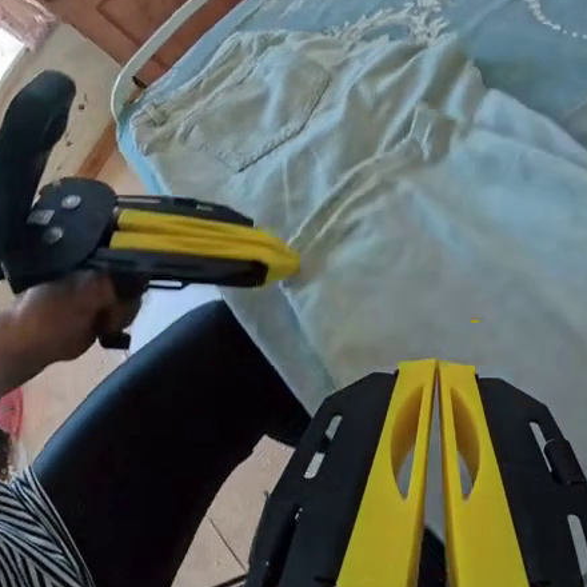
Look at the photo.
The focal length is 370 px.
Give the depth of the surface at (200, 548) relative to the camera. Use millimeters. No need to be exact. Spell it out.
One thousand two hundred one millimetres
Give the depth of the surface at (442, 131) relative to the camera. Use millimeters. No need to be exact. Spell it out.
Three hundred thirty-seven millimetres
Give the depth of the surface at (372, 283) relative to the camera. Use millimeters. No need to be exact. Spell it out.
Three hundred nine millimetres
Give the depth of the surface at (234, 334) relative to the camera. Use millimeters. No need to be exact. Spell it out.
Four hundred sixty-three millimetres
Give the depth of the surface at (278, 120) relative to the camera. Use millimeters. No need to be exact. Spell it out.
Five hundred eight millimetres
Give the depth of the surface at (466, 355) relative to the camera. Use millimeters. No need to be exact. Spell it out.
Two hundred forty-five millimetres
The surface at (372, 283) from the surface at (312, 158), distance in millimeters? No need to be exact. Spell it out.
One hundred ninety-four millimetres
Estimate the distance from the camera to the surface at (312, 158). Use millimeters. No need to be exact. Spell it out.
Four hundred twenty-eight millimetres
